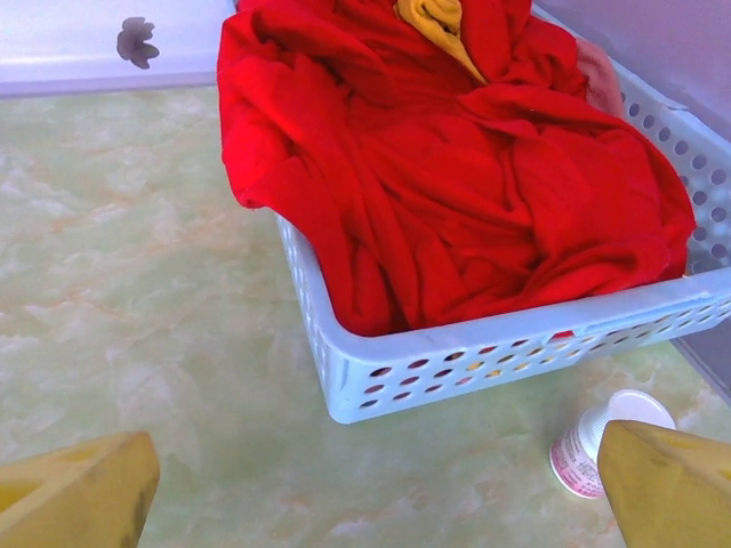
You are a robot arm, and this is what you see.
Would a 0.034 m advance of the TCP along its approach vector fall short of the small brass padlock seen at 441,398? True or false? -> Not visible.
